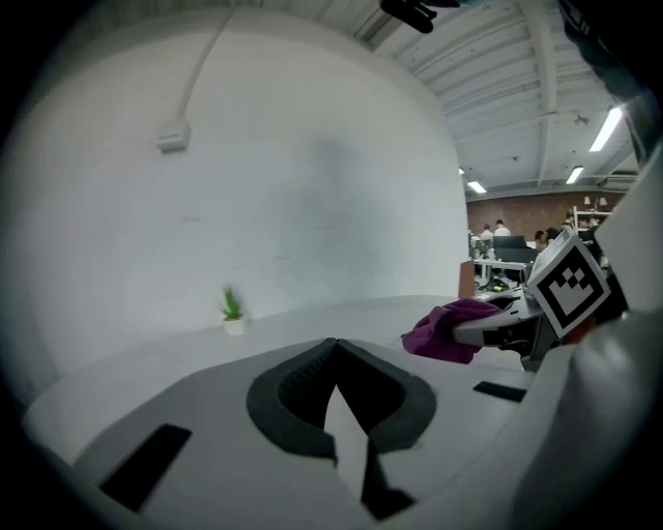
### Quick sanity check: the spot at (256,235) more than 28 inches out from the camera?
no

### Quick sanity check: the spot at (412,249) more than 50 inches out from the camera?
no

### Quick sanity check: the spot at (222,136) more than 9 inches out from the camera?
yes

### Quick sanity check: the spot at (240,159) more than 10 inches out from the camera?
yes

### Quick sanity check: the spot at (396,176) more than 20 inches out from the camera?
yes

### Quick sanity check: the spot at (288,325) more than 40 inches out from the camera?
no

